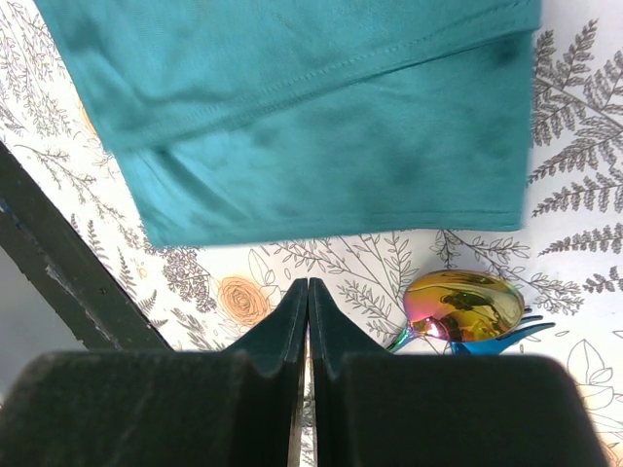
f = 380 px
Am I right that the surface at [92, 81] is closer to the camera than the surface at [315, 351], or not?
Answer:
no
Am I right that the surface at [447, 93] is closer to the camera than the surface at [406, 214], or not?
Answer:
yes
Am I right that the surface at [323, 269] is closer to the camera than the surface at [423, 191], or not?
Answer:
no
